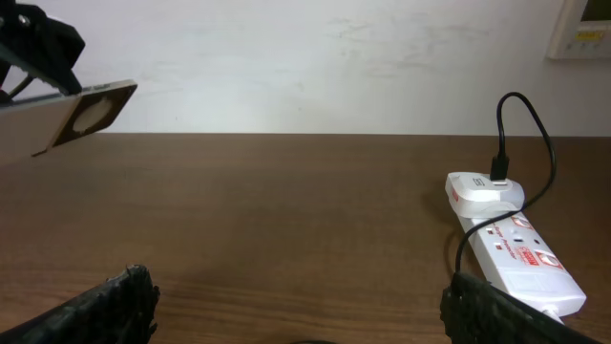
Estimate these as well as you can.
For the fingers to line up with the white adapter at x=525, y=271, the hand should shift one hundred ninety-seven millimetres right.
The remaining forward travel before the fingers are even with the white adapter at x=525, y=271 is one hundred forty millimetres.
